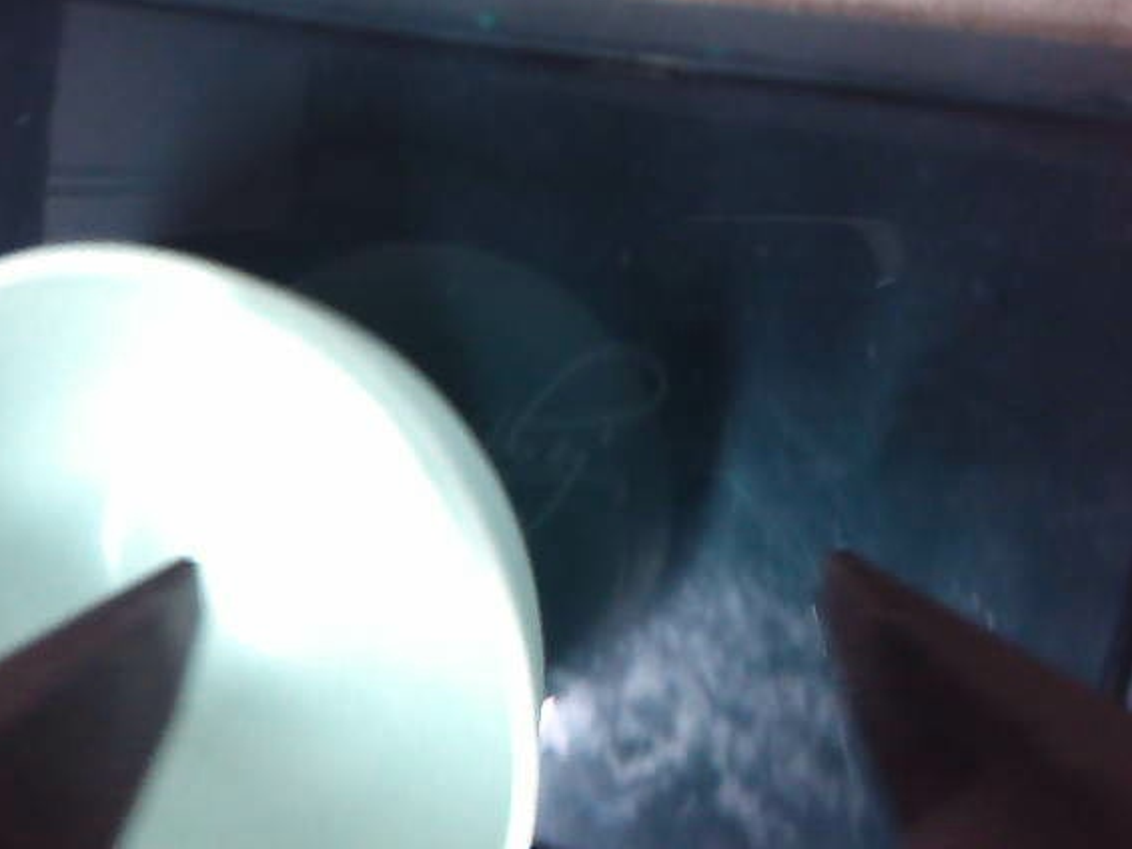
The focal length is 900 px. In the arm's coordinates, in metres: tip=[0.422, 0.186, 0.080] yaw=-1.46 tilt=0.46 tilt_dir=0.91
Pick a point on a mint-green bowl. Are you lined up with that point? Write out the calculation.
Mint-green bowl: at (157, 471)
Where the gripper would land: (518, 582)
Offset right in the image: about -0.083 m
Offset up in the image: about 0.004 m
Image right, in the arm's axes = (cos(yaw), sin(yaw)) = (cos(-1.46), sin(-1.46)) = (0.111, -0.994)
Image up, in the arm's axes = (-sin(yaw), cos(yaw)) = (0.994, 0.111)
Move = offset right * image right + offset up * image up = -0.083 * (0.111, -0.994) + 0.004 * (0.994, 0.111) = (-0.005, 0.083) m
Target = tip + move = (0.422, 0.186) + (-0.005, 0.083) = (0.417, 0.269) m
Distance to move = sqrt((-0.005)^2 + 0.083^2) = 0.083 m
Lined up (within 0.02 m)? 0.083 >= 0.02, so no
